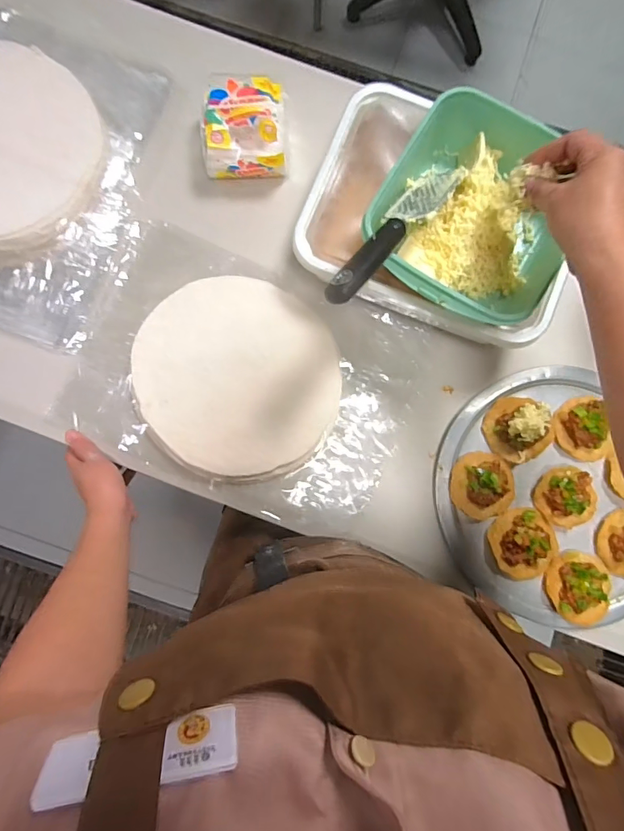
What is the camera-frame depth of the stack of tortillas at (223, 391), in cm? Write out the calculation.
Opposite edges: (129, 378), (342, 378)
Real size across the line of sight ≈ 26.1 cm
Apparent size = 342 - 129 = 213 px
Focal length ≈ 440 px
Depth = focal length × real size / apparent size = 440 × 26.1 / 213 = 53.9 cm
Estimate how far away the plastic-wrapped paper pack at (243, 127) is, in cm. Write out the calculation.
Opposite edges: (244, 76), (244, 179)
Real size across the line of sight ≈ 13.1 cm
Apparent size = 179 - 76 = 103 px
Depth = focal length × real size / apparent size = 440 × 13.1 / 103 = 56.0 cm
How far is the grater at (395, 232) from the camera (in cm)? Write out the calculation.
Opposite edges: (461, 165), (328, 301)
Real size across the line of sight ≈ 18.3 cm
Apparent size = √((461 - 328)² + (301 - 165)²) = 190 px
Depth = focal length × real size / apparent size = 440 × 18.3 / 190 = 42.4 cm
